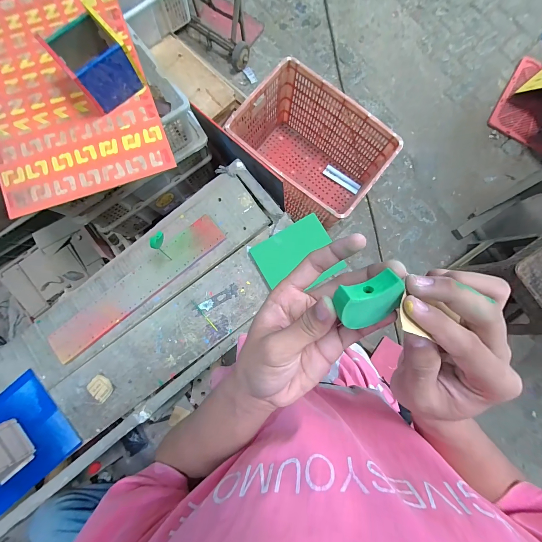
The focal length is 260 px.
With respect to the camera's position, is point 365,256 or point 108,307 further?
point 365,256

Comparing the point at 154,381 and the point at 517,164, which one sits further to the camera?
the point at 517,164

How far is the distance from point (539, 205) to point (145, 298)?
193.2 centimetres

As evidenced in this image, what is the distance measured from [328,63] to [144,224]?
1.394 metres

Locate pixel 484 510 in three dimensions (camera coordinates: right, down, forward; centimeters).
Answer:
(14.4, 16.2, 17.7)

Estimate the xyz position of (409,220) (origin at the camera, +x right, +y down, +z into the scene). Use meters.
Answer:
(0.749, -0.270, 1.418)

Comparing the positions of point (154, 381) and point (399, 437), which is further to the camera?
point (154, 381)

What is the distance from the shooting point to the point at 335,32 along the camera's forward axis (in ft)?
5.071

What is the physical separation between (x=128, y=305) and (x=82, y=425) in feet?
1.134

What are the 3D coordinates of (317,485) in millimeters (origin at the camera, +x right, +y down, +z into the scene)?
(33, 151, 184)

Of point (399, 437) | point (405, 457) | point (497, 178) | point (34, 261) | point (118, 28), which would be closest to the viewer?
point (405, 457)

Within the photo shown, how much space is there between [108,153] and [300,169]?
100.1 centimetres

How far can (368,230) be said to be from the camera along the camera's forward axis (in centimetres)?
138.3

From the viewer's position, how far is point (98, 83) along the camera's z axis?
1.969 ft

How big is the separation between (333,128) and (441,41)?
1.064 m

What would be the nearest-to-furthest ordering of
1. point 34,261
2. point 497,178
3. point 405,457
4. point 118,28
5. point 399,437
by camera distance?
point 405,457
point 399,437
point 118,28
point 34,261
point 497,178

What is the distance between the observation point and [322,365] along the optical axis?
0.673 feet

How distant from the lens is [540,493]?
0.823 ft

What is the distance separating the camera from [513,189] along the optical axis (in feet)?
4.571

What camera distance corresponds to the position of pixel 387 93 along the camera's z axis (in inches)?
59.45

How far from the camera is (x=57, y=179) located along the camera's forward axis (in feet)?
2.115

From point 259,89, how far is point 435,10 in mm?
1451

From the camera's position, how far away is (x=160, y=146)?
664 mm
